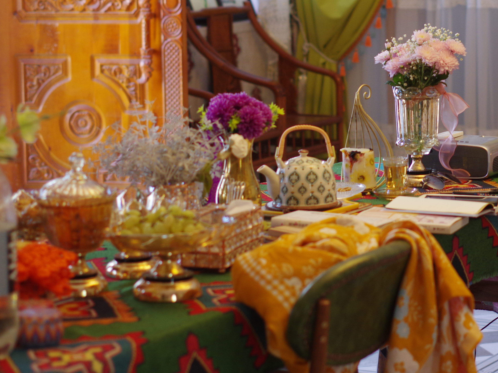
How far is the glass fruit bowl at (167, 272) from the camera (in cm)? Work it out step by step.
Opposite edges: (107, 233), (227, 232)
True size ≈ 20.0 cm
Size in pixels = √((227 - 107)² + (233 - 232)²) = 120 px
Focal length ≈ 1780 px
Depth = focal length × true size / size in pixels = 1780 × 20.0 / 120 = 296.7 cm
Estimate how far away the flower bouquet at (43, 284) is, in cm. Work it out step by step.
Opposite edges: (45, 243), (41, 347)
True size ≈ 15.6 cm
Size in pixels = √((45 - 41)² + (347 - 243)²) = 104 px
Depth = focal length × true size / size in pixels = 1780 × 15.6 / 104 = 267.0 cm
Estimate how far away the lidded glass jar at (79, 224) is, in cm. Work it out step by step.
Opposite edges: (69, 157), (102, 291)
True size ≈ 23.4 cm
Size in pixels = √((102 - 69)² + (291 - 157)²) = 138 px
Depth = focal length × true size / size in pixels = 1780 × 23.4 / 138 = 301.8 cm
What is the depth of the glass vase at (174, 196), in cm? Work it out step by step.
Opposite edges: (147, 197), (201, 195)
True size ≈ 10.4 cm
Size in pixels = √((201 - 147)² + (197 - 195)²) = 54 px
Depth = focal length × true size / size in pixels = 1780 × 10.4 / 54 = 342.8 cm
